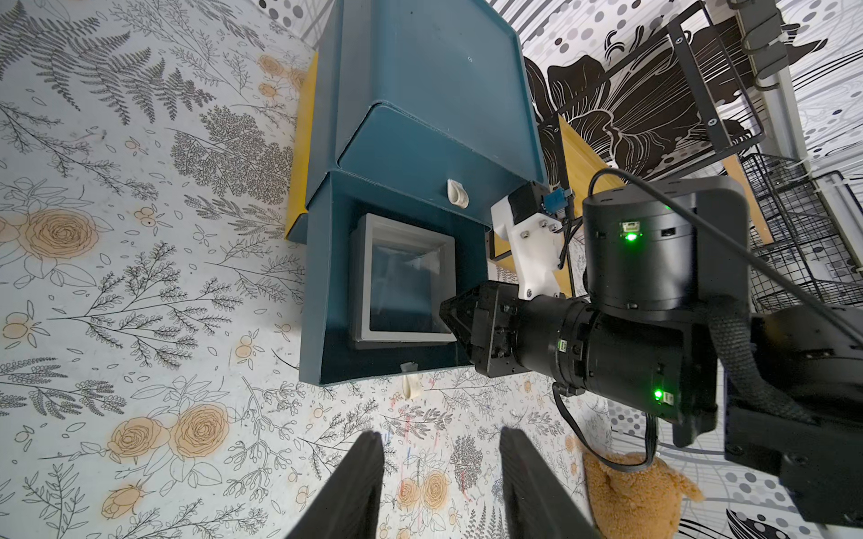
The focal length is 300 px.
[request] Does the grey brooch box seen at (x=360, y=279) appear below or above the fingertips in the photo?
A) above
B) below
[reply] A)
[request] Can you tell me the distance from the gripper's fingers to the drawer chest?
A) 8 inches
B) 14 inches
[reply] A)
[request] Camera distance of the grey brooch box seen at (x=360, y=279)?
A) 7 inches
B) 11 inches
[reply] B)
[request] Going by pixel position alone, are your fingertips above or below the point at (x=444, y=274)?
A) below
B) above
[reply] A)
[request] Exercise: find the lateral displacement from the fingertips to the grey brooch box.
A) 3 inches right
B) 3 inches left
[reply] B)
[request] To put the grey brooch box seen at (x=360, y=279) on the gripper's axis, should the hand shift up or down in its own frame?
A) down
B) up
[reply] A)
